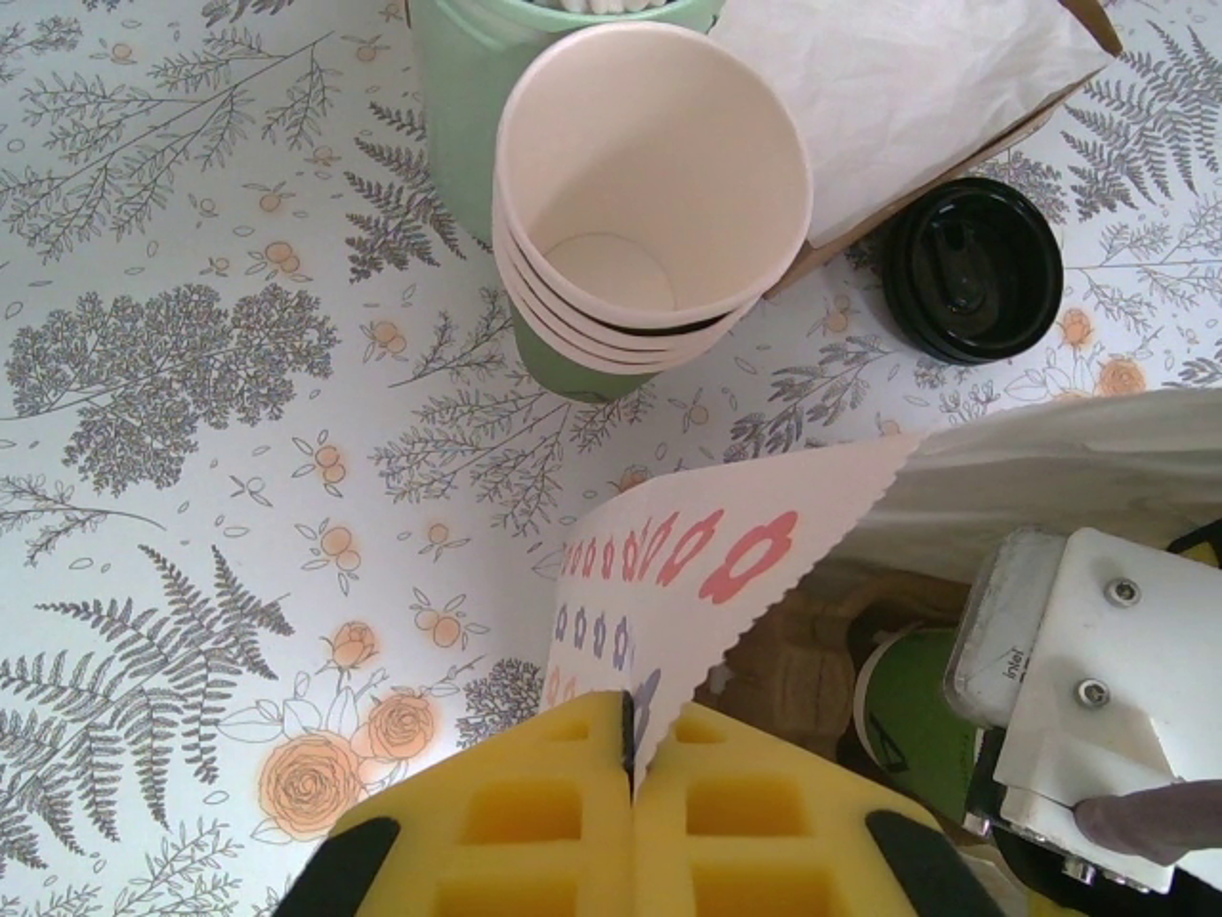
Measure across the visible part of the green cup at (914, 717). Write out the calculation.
True size: about 6.7 cm
Edges: (896, 636), (935, 810)
Size in pixels = sqrt((935 - 896)^2 + (810 - 636)^2) = 178 px
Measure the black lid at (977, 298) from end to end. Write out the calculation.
True size: about 8.8 cm
Edges: (954, 183), (990, 361)
Size in pixels = sqrt((990 - 954)^2 + (361 - 183)^2) = 182 px
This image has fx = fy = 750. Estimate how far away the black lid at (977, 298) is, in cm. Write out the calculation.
Depth = focal length * true size / size in pixels = 750 * 8.8 / 182 = 36.3 cm
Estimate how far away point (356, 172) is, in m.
0.347
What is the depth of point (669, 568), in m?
0.097
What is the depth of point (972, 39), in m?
0.367
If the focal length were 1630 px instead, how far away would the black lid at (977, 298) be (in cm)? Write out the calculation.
Depth = focal length * true size / size in pixels = 1630 * 8.8 / 182 = 78.8 cm
